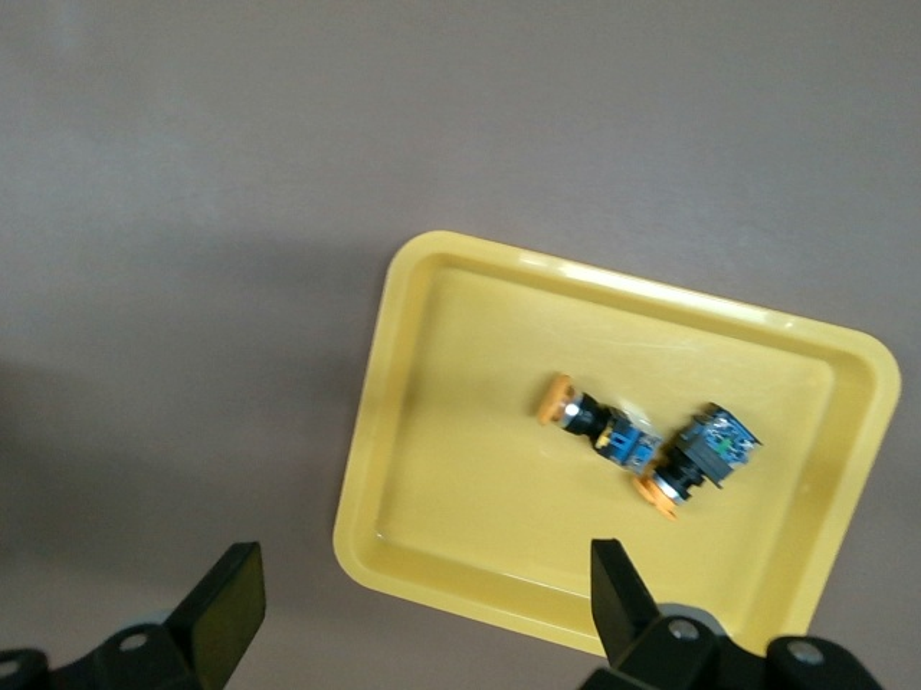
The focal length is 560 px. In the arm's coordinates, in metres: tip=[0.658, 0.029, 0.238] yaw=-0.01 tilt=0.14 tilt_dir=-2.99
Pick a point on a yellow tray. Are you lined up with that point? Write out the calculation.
Yellow tray: at (475, 506)
Where the gripper would land: (491, 384)
Gap right in the image ≈ -0.012 m
Gap up in the image ≈ -0.094 m
Image right, in the arm's axes = (cos(yaw), sin(yaw)) = (cos(-0.01), sin(-0.01)) = (1.000, -0.010)
Image up, in the arm's axes = (-sin(yaw), cos(yaw)) = (0.010, 1.000)
Move = gap right × image right + gap up × image up = -0.012 × (1.000, -0.010) + (-0.094) × (0.010, 1.000) = (-0.013, -0.094) m
New position = tip + move = (0.658, 0.029) + (-0.013, -0.094) = (0.645, -0.065) m
Length of the move = √((-0.013)² + (-0.094)²) = 0.095 m
Lined up (within 0.02 m)? 0.095 ≥ 0.02, so no
